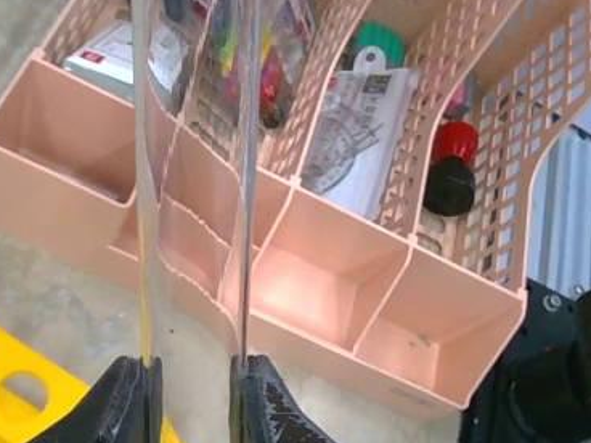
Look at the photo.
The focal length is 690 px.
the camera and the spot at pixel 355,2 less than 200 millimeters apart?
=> Nope
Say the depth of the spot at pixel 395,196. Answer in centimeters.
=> 47.4 centimeters
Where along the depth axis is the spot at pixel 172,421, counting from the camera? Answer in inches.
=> 4.4 inches
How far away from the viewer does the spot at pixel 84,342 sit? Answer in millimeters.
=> 395 millimeters
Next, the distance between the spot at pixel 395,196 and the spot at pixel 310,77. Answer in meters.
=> 0.110 meters
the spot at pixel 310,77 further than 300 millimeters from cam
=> Yep
